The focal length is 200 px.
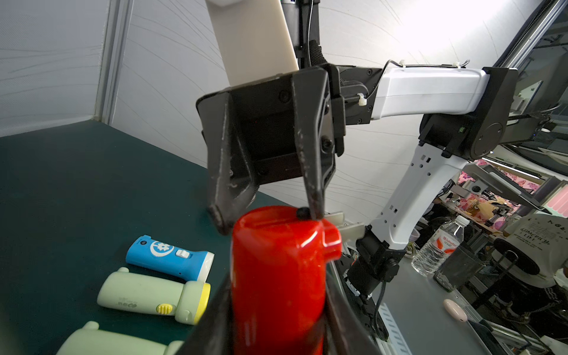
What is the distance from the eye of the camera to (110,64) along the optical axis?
1.597ft

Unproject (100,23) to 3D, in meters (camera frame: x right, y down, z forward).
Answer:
(-0.393, -0.301, 0.429)

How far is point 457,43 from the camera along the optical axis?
523mm

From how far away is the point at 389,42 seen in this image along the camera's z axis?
1.761ft

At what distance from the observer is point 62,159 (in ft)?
1.126

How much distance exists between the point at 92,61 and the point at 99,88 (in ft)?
0.201

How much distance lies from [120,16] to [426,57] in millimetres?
776

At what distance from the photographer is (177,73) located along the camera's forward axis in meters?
0.599

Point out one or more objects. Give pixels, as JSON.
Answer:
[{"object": "black plug", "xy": [302, 213]}]

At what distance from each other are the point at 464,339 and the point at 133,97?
1.027m

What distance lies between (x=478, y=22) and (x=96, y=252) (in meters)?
0.904

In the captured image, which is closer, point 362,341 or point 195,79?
point 362,341

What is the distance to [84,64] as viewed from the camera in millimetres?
437

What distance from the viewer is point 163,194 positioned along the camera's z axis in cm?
37.4

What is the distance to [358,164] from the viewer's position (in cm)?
67.1

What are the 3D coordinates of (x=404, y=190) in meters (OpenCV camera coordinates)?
(0.227, 0.032, 0.365)

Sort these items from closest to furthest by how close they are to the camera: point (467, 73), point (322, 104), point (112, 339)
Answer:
point (322, 104) → point (112, 339) → point (467, 73)

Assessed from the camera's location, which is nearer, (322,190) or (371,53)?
(322,190)
